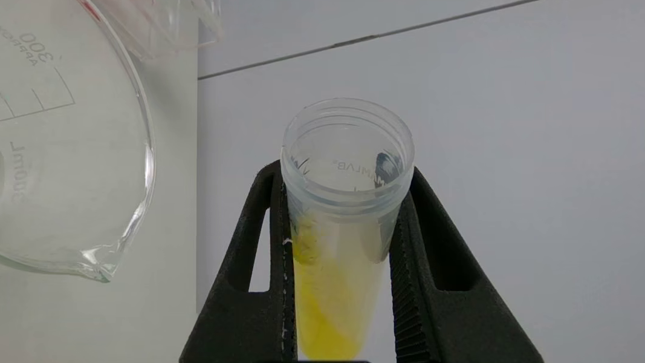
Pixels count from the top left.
Estimate how far point (165,52) lies from the yellow-pigment test tube at (343,231) in the physical scene. Use a full sentence. (Use "n/a" if it's out of view.) Answer: Going straight from the yellow-pigment test tube at (343,231) to point (165,52) covers 29.4 centimetres.
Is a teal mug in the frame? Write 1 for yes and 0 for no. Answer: 0
